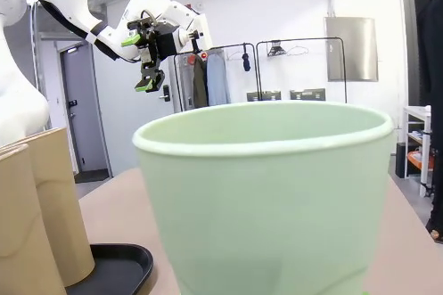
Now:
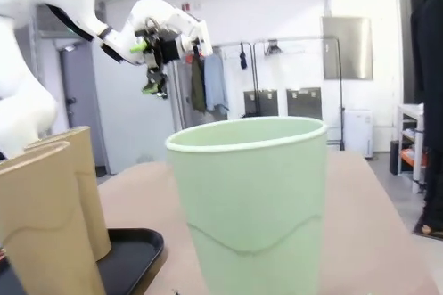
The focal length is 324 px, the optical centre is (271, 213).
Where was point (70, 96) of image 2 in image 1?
[72, 99]
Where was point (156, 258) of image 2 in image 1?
[144, 280]
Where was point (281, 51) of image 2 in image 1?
[284, 52]
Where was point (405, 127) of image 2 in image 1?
[411, 129]
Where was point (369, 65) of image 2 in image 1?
[373, 66]
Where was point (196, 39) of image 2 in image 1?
[195, 32]
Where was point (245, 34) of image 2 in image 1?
[248, 35]
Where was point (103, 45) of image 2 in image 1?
[96, 40]
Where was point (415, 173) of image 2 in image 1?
[423, 176]
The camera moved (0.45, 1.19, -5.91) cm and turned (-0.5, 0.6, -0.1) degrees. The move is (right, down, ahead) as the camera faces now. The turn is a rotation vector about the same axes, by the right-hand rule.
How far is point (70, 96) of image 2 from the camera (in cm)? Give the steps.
Match in image 1: (72, 99)
Lens distortion: too large to triangulate
Estimated depth ≈ 405.8 cm
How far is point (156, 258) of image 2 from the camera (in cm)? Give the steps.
Match in image 1: (144, 280)
Lens distortion: too large to triangulate
Estimated depth ≈ 34.1 cm
